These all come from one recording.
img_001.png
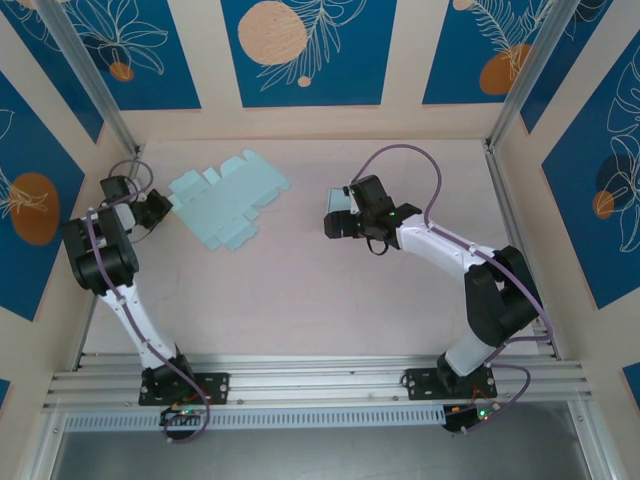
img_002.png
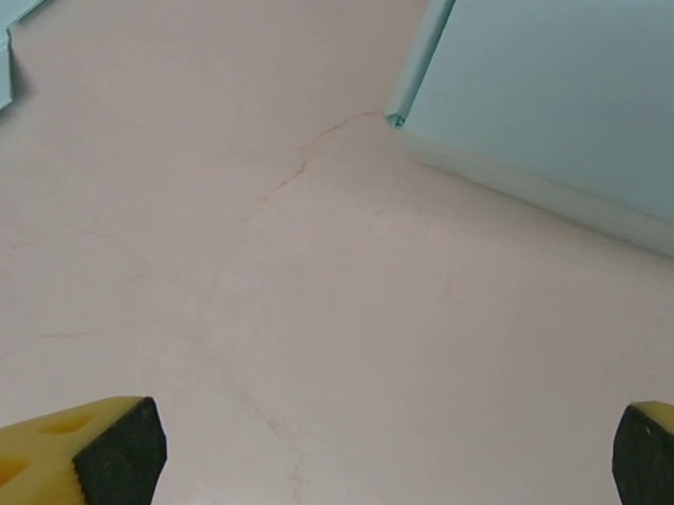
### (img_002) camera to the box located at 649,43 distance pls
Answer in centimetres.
Approximately 14.9 centimetres

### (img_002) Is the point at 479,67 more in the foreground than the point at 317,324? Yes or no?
Yes

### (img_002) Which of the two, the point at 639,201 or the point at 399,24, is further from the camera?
The point at 399,24

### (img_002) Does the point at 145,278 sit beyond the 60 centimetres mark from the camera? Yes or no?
No

